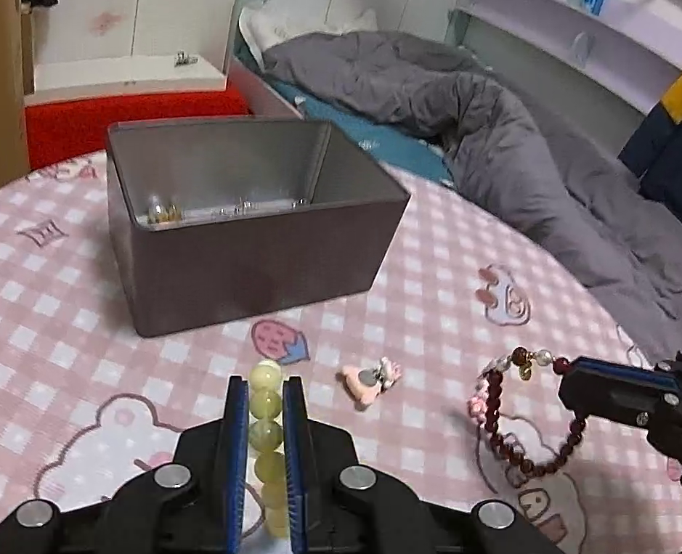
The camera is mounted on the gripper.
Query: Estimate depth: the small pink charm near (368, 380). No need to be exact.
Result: 22 cm
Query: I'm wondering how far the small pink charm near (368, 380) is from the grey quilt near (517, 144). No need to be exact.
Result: 89 cm
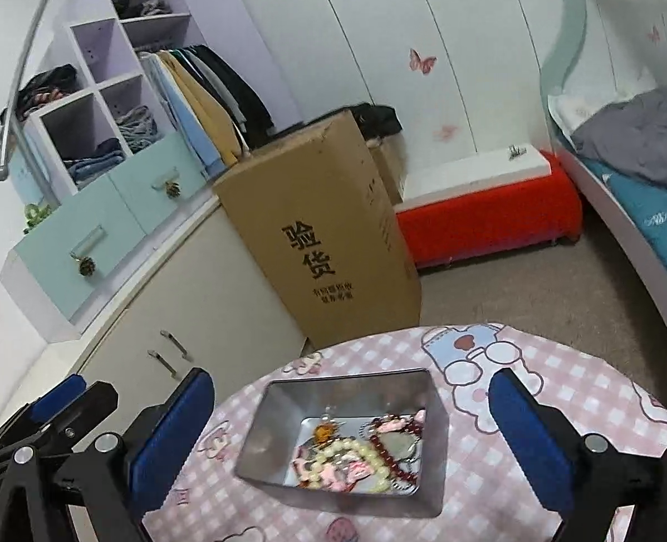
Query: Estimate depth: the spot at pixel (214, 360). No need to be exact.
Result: 97 cm
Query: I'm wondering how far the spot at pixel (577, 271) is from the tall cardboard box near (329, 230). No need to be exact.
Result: 100 cm
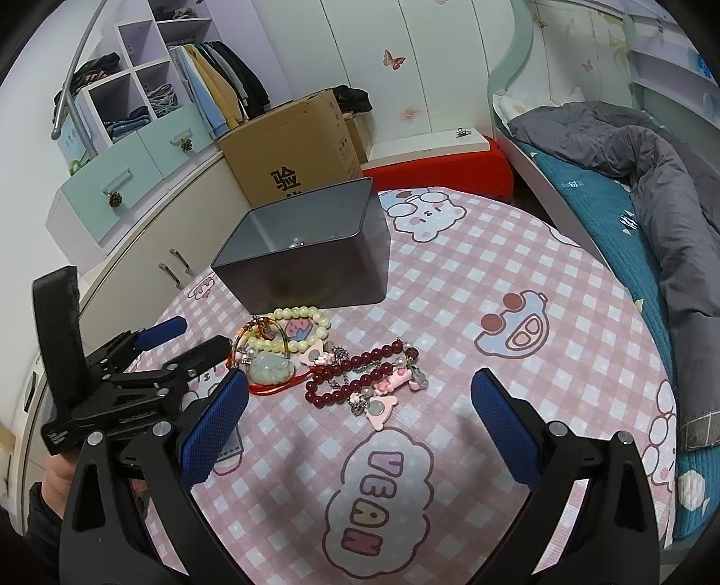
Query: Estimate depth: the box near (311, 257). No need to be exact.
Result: 20 cm
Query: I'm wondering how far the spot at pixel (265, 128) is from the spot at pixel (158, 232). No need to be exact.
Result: 53 cm
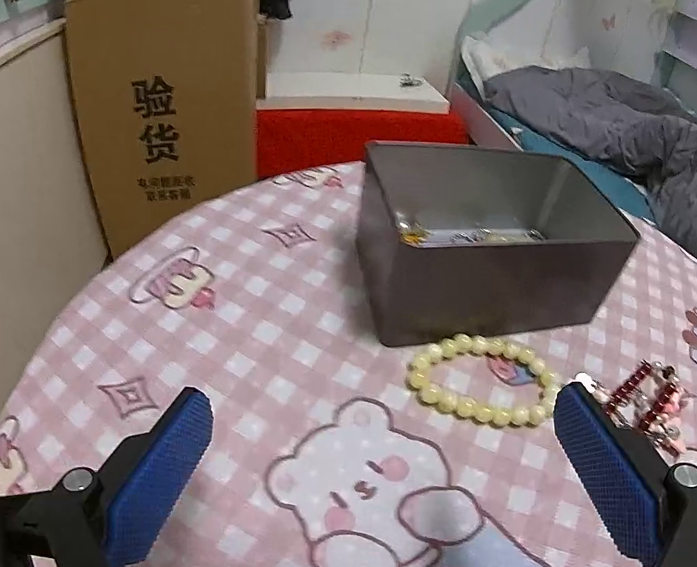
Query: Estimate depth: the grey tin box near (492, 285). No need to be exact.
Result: 20 cm
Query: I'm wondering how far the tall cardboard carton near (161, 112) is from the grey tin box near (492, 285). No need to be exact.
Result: 93 cm
